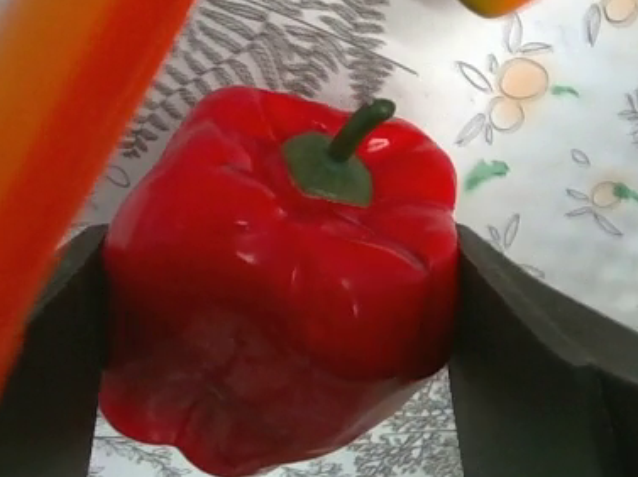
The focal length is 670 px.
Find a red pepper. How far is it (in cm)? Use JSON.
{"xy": [281, 257], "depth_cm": 10.9}
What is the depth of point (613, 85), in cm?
17.3
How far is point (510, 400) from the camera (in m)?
0.096
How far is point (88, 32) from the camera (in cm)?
16.4
